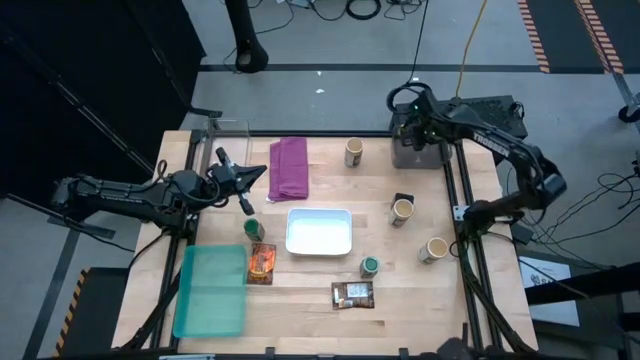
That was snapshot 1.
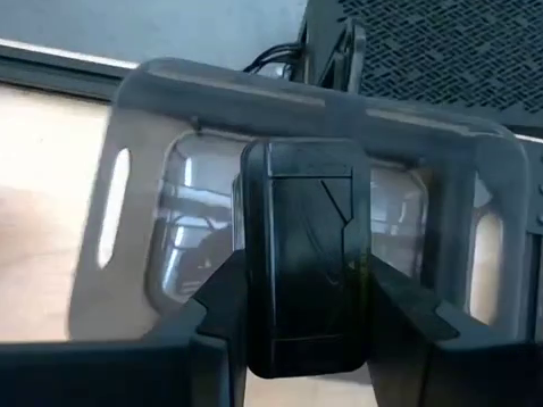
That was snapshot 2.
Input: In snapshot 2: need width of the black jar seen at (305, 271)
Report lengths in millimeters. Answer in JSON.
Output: {"value_mm": 30}
